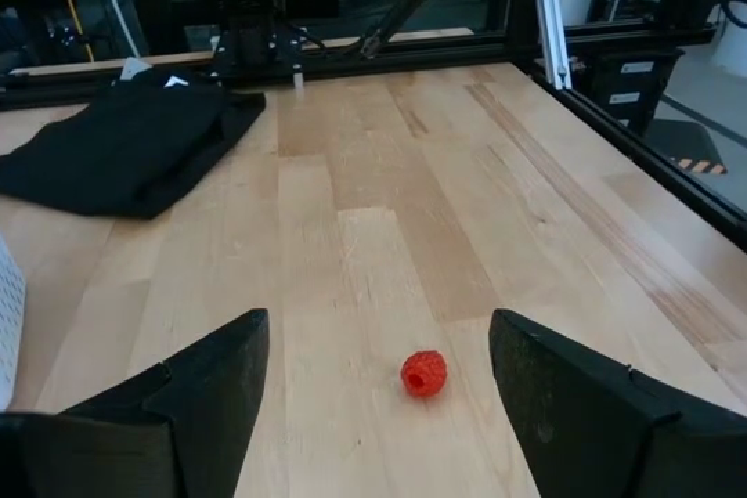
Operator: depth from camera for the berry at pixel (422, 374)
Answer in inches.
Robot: 9.1
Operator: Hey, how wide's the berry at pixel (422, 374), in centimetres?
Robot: 2.3
